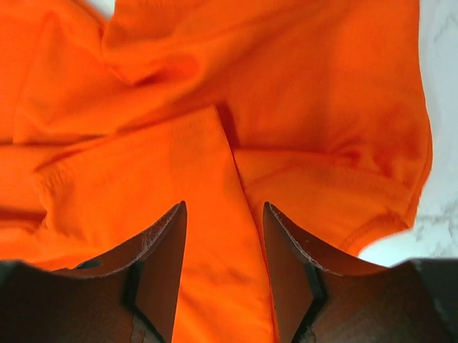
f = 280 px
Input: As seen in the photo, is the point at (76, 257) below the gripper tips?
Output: Yes
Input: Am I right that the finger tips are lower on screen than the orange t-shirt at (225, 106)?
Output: Yes
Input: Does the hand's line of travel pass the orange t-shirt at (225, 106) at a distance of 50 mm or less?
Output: Yes
